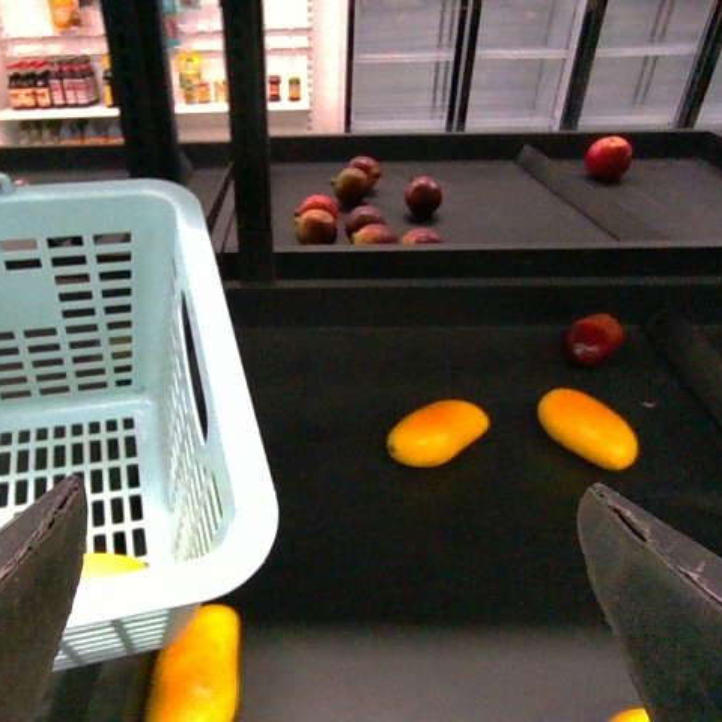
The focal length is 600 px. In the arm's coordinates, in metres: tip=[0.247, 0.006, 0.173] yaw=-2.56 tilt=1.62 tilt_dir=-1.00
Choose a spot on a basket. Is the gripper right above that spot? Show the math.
Basket: at (206, 452)
Spot straight below the gripper: below the picture
Offset right in the picture: about -0.049 m
Offset up in the picture: about 0.164 m
Picture right, in the arm's axes = (cos(yaw), sin(yaw)) = (cos(-2.56), sin(-2.56)) = (-0.836, -0.549)
Picture up, in the arm's axes = (-sin(yaw), cos(yaw)) = (0.549, -0.836)
Move = offset right * picture right + offset up * picture up = -0.049 * (-0.836, -0.549) + 0.164 * (0.549, -0.836) = (0.131, -0.110) m
Goal = tip + move = (0.247, 0.006) + (0.131, -0.110) = (0.378, -0.104) m
Distance to move = sqrt(0.131^2 + (-0.110)^2) = 0.171 m
Lined up (within 0.02 m)? 0.171 >= 0.02, so no
